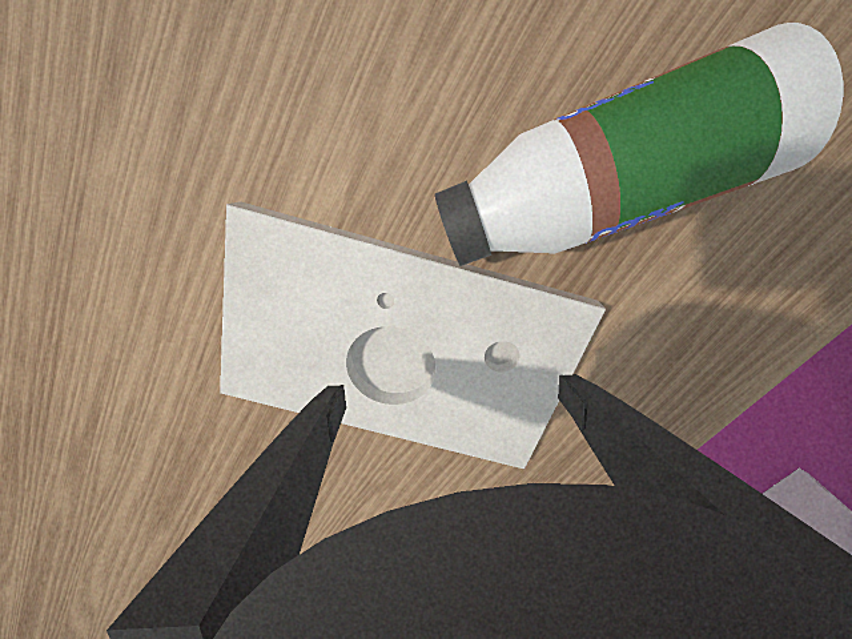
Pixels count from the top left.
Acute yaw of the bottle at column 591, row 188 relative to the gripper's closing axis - 19°
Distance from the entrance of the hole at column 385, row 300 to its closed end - 0.004 m
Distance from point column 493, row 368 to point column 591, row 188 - 0.097 m
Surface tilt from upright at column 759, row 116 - 85°
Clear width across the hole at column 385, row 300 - 0.008 m
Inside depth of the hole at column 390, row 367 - 0.011 m
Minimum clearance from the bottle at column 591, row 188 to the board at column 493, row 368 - 0.007 m
